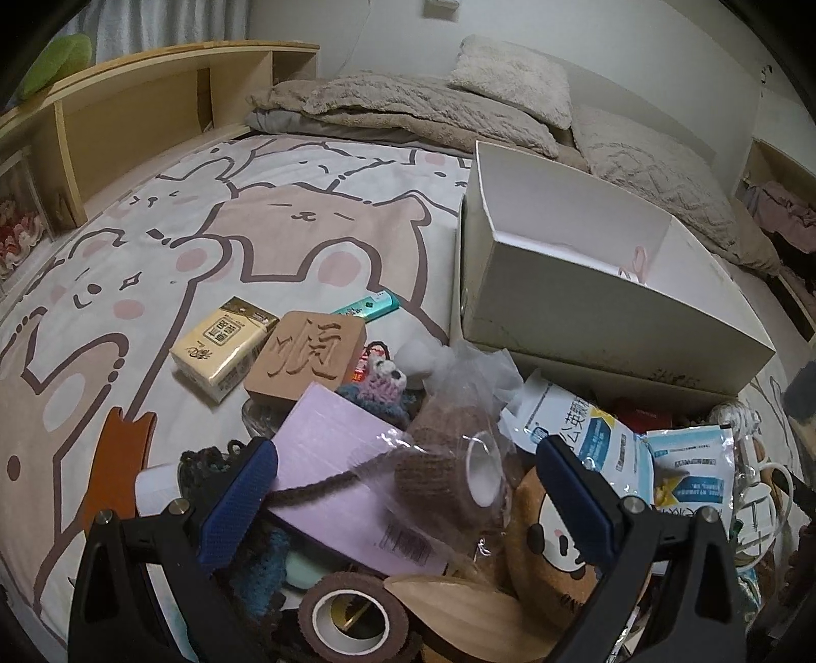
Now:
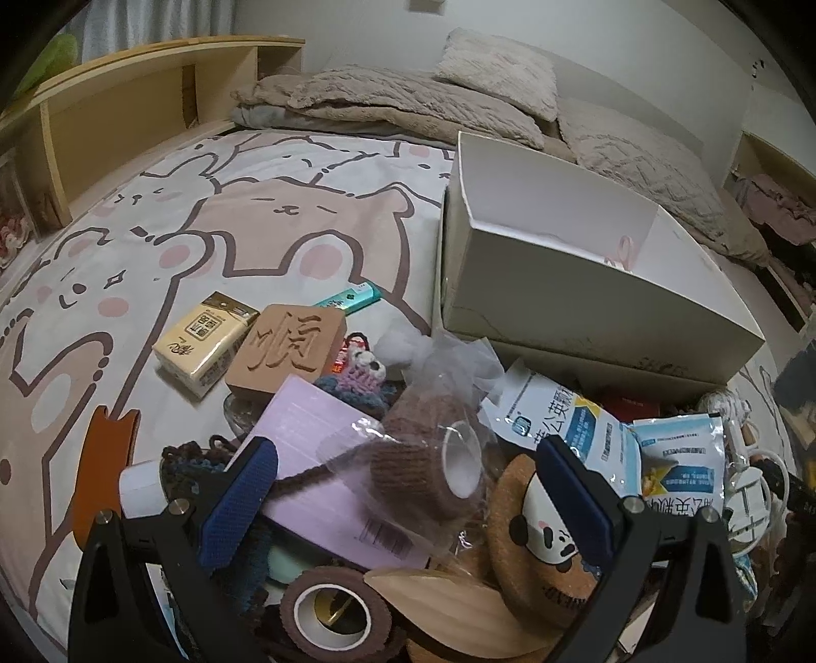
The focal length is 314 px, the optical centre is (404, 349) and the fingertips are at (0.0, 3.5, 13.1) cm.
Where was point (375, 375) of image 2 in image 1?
[396, 384]
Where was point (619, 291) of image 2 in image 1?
[633, 303]
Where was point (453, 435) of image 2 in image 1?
[477, 445]
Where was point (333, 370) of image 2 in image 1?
[353, 378]
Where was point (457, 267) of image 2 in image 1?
[479, 279]
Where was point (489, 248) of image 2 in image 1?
[511, 261]
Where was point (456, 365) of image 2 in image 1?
[478, 377]
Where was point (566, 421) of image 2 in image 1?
[583, 431]
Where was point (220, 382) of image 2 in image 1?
[239, 387]
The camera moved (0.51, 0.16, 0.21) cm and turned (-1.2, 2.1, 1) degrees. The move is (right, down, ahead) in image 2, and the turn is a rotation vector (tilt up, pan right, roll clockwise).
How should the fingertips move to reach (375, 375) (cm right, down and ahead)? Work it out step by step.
Match in image 1: (396, 384)
Lens distortion: small
Without the rotation = (396, 384) rotated by (1.2, -2.1, -1) degrees = (385, 378)
Disparity in x = 385 − 375 = 10 px
Pixels from centre = 385 − 404 = -19 px
Depth = (focal length × move right − pixels from centre × move ahead) ÷ disparity = (314 × 0.51 − (-19) × 0.21) ÷ 10 = (160.14 − (-3.99)) ÷ 10 = 164.13 ÷ 10 = 16.4 cm
Right of the camera = (x − centre x) × depth ÷ focal length = (375 − 404) × 16.4 ÷ 314 = -1.5 cm
Down from the camera = (y − centre y) × depth ÷ focal length = (375 − 349) × 16.4 ÷ 314 = 1.4 cm
Offset = (right, down, depth) − fingertips = (-1.5, 1.4, 16.4) − (0.0, 3.5, 13.1) = (-1.5, -2.1, 3.3) cm
Between the fingers? no
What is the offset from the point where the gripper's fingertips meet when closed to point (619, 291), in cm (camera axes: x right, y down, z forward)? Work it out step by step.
Match in image 1: (633, 303)
Lens distortion: too large to triangulate
Estimated depth ≈ 14.0 cm
Right of the camera ≈ 11.7 cm
Down from the camera ≈ -3.2 cm
Offset = (right, down, depth) − fingertips = (11.7, -3.2, 14.0) − (0.0, 3.5, 13.1) = (11.7, -6.7, 0.9) cm
Between the fingers? no
